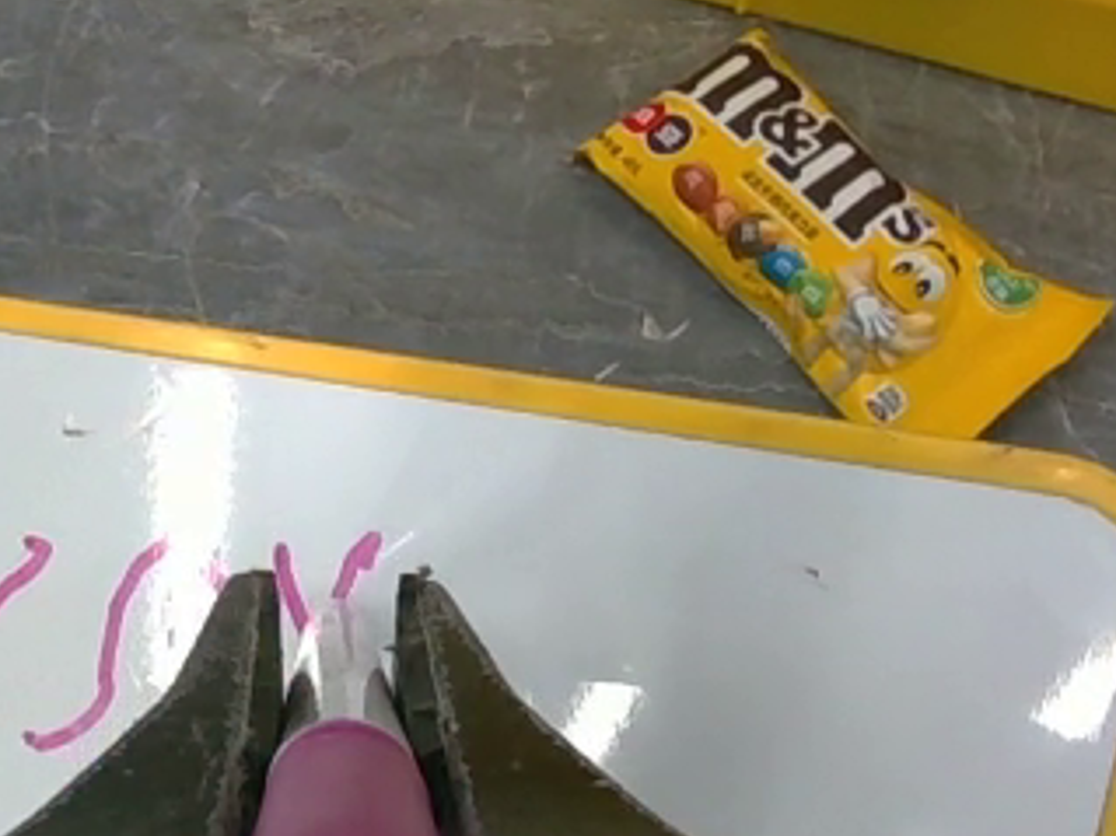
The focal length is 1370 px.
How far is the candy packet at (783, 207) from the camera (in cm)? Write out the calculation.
Physical size ≈ 12.4 cm
Edge pixels: (646, 101), (1022, 393)
Size in pixels = √((1022 − 646)² + (393 − 101)²) = 476 px
Depth = focal length × physical size ÷ size in pixels = 1370 × 12.4 ÷ 476 = 35.7 cm
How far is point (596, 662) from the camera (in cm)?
20.9
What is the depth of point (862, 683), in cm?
20.1
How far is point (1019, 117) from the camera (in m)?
0.375
